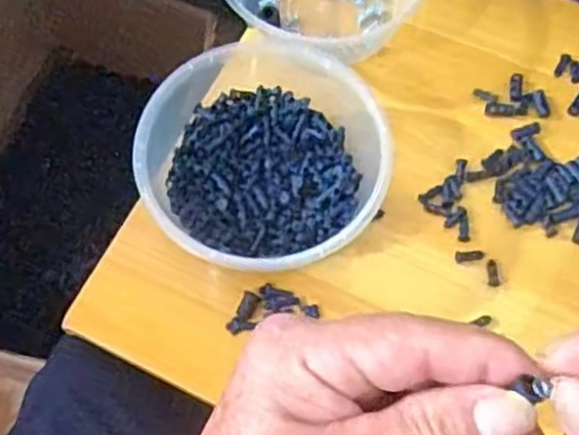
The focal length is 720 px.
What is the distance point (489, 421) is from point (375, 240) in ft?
0.797

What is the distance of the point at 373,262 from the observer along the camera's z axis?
43.5 centimetres

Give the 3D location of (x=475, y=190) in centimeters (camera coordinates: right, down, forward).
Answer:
(11.5, -1.7, 45.1)

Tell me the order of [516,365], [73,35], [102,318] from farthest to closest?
[73,35] > [102,318] > [516,365]

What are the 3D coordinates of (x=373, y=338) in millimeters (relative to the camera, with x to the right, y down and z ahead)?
(24, 34, 205)

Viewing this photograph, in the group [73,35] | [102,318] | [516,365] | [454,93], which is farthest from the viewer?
[73,35]

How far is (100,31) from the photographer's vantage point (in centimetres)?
103.1

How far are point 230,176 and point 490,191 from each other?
16.1 cm

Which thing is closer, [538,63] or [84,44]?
[538,63]

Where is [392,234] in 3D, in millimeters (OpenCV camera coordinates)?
(63, 10, 443)

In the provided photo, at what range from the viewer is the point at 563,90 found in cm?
47.7

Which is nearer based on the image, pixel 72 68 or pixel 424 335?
pixel 424 335

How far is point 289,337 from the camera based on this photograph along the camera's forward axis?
0.689ft

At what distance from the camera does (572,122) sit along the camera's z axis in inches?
18.38

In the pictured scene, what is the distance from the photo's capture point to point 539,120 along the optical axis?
468 millimetres

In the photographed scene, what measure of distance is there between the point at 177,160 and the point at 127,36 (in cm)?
68.9

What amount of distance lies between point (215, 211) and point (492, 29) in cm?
23.4

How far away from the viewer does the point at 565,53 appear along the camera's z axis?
1.605ft

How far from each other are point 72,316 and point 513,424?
0.297m

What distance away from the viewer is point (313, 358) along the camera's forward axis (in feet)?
0.669

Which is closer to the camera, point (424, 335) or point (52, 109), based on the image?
point (424, 335)

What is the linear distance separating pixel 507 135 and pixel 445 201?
0.062 m

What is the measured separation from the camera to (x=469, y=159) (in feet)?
1.503
